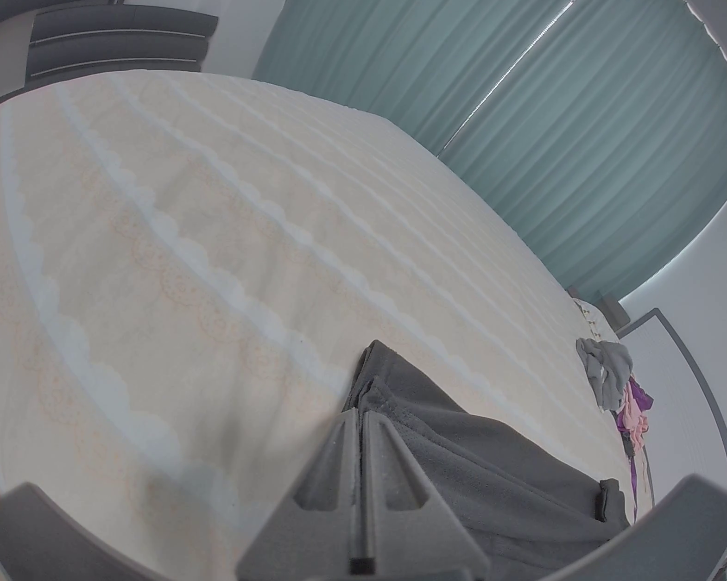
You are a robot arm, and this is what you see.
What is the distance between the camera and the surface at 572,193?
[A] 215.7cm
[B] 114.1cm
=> [B] 114.1cm
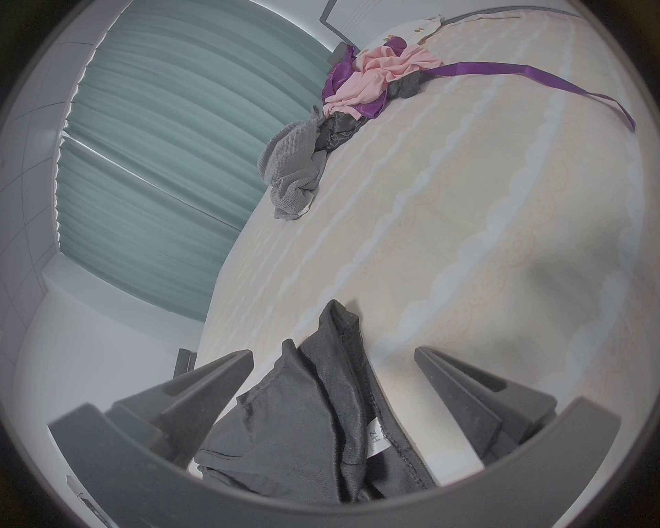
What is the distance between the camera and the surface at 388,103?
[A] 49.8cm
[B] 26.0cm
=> [B] 26.0cm
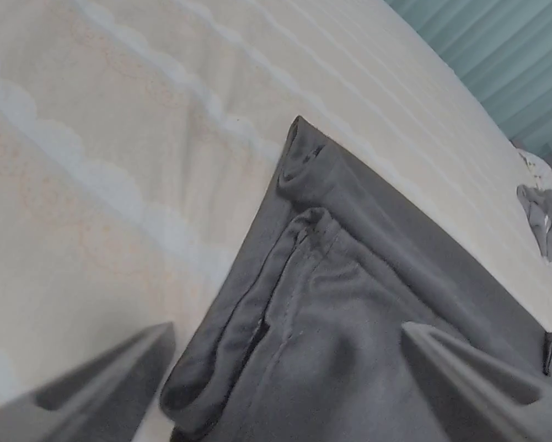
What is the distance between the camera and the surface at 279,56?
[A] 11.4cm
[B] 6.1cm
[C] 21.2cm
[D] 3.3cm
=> [C] 21.2cm
